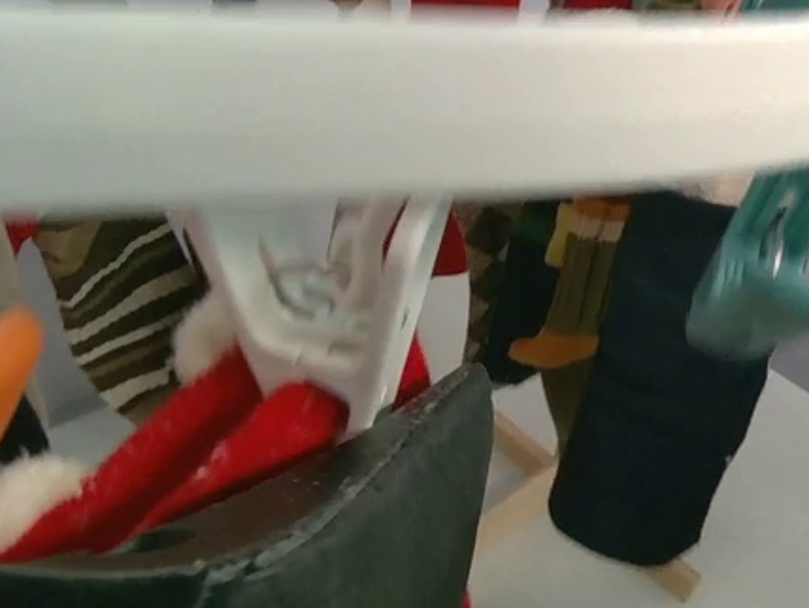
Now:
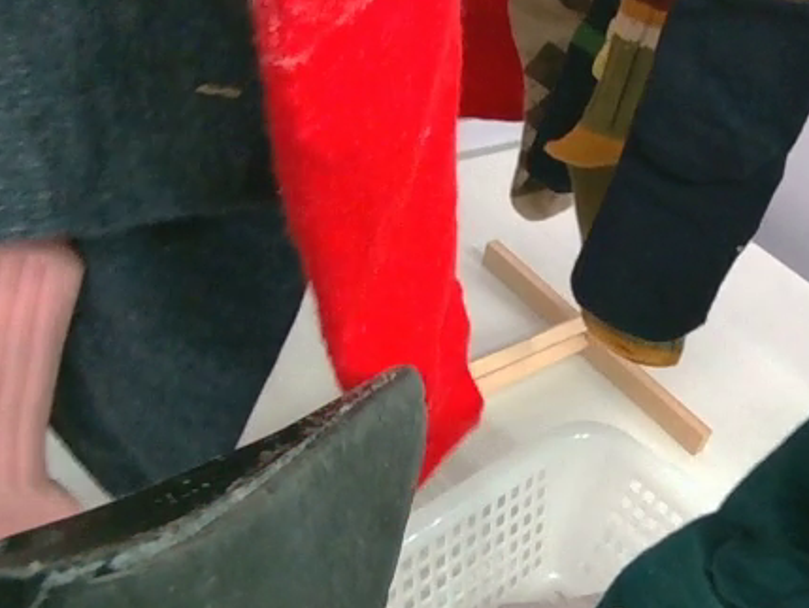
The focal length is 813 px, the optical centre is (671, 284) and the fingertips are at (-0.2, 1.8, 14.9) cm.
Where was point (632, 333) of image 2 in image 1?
[623, 557]
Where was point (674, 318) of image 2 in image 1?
[666, 538]
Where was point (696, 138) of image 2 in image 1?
[665, 351]
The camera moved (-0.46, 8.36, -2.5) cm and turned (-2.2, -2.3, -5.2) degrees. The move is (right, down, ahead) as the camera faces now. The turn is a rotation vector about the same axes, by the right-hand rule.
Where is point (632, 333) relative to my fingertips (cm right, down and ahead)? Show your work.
Same point in image 1: (623, 557)
Lens distortion: small
With the camera's turn undone = (623, 557) rotated by (2.2, 2.3, 5.2) degrees = (633, 518)
Disparity in y = 518 − 333 = 185 px
Pixels from centre = 518 − 284 = 234 px
Depth = (focal length × move down − pixels from centre × move ahead) ÷ disparity = (813 × 8.36 − 234 × (-2.5)) ÷ 185 = (6796.68 − (-585)) ÷ 185 = 7381.68 ÷ 185 = 39.9 cm
Right of the camera = (x − centre x) × depth ÷ focal length = (632 − 671) × 39.9 ÷ 813 = -1.9 cm
Down from the camera = (y − centre y) × depth ÷ focal length = (333 − 284) × 39.9 ÷ 813 = 2.4 cm
Offset = (right, down, depth) − fingertips = (-1.9, 2.4, 39.9) − (-0.2, 1.8, 14.9) = (-1.7, 0.6, 25.0) cm
Is that point where the fingertips would close? no
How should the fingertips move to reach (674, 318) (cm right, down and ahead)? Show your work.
Same point in image 1: (666, 538)
Lens distortion: small
With the camera's turn undone = (666, 538) rotated by (2.2, 2.3, 5.2) degrees = (677, 504)
Disparity in y = 504 − 318 = 186 px
Pixels from centre = 504 − 284 = 220 px
Depth = (focal length × move down − pixels from centre × move ahead) ÷ disparity = (813 × 8.36 − 220 × (-2.5)) ÷ 186 = (6796.68 − (-550)) ÷ 186 = 7346.68 ÷ 186 = 39.5 cm
Right of the camera = (x − centre x) × depth ÷ focal length = (674 − 671) × 39.5 ÷ 813 = 0.1 cm
Down from the camera = (y − centre y) × depth ÷ focal length = (318 − 284) × 39.5 ÷ 813 = 1.7 cm
Offset = (right, down, depth) − fingertips = (0.1, 1.7, 39.5) − (-0.2, 1.8, 14.9) = (0.3, -0.1, 24.6) cm
Is that point where the fingertips would close? no
